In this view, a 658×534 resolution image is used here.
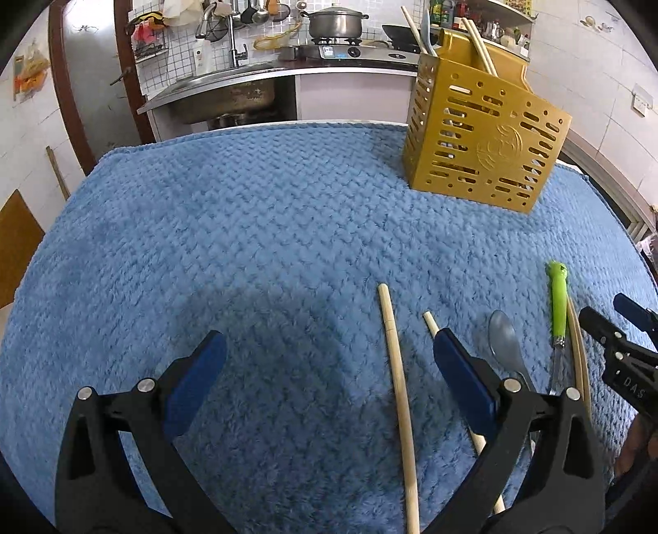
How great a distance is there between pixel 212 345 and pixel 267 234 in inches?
4.21

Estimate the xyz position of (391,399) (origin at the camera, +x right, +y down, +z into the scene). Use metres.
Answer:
(0.032, 0.072, 0.115)

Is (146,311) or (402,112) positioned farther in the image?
(402,112)

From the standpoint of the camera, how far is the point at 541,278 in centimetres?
16.4

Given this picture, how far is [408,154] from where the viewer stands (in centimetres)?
24.5

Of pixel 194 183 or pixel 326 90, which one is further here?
pixel 326 90

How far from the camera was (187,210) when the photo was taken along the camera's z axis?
20.6cm

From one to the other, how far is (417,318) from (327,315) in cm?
5.5

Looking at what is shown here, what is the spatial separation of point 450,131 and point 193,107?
100.6 cm

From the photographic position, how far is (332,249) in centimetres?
17.9

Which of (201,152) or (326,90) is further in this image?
(326,90)

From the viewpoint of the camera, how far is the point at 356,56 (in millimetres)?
788

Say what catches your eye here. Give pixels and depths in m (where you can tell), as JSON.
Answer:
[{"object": "blue towel", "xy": [247, 230], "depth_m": 0.188}, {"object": "grey spoon", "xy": [506, 341], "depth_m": 0.121}, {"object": "green frog-headed utensil", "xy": [557, 300]}]

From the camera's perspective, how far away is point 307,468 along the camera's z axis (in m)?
0.09

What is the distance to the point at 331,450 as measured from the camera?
0.323 ft

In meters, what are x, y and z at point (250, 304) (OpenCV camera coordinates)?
(-0.048, 0.026, 0.149)

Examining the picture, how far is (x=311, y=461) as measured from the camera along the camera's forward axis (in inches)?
3.73

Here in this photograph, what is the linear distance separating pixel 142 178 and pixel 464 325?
376 millimetres
